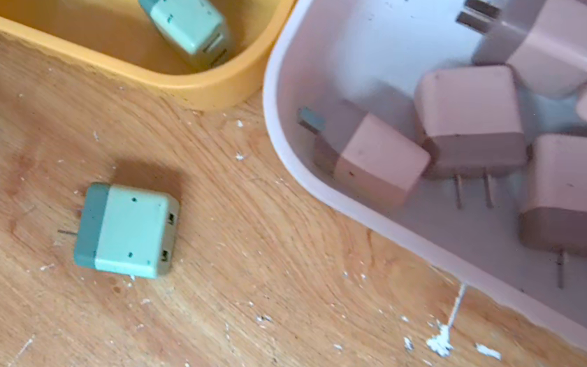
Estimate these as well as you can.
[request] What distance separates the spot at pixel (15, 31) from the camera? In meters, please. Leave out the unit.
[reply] 0.210
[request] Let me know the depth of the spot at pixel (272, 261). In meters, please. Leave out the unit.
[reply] 0.249
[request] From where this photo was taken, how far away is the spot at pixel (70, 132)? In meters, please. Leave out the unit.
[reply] 0.268
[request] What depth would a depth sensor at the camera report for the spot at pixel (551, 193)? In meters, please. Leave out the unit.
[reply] 0.220
